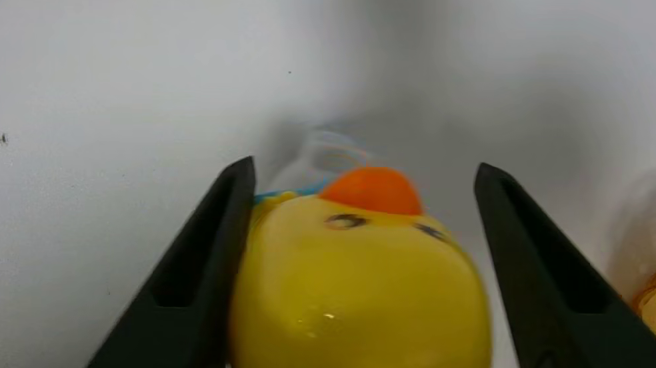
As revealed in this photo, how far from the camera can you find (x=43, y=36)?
161mm

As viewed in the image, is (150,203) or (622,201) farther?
(622,201)

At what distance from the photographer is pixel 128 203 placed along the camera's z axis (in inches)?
6.55

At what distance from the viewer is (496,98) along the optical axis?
7.49 inches

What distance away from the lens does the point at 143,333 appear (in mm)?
70

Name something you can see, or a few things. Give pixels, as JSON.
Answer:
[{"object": "duckling", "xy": [357, 301]}]

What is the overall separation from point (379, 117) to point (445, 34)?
0.046 metres

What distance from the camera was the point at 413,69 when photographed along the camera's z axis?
18.4cm

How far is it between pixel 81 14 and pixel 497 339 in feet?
0.720

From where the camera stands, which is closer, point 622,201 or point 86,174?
point 86,174

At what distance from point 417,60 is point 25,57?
152 millimetres

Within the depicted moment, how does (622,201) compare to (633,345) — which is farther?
(622,201)

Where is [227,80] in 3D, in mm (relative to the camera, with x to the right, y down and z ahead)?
(-40, -41, 172)

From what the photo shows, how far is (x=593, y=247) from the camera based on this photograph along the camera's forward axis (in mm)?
199

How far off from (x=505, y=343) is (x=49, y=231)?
0.646ft

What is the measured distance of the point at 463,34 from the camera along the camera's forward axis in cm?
18.7

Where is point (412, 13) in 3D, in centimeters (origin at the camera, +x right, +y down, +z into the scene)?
(3.5, -7.2, 18.4)

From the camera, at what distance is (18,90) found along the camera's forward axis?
0.525 ft
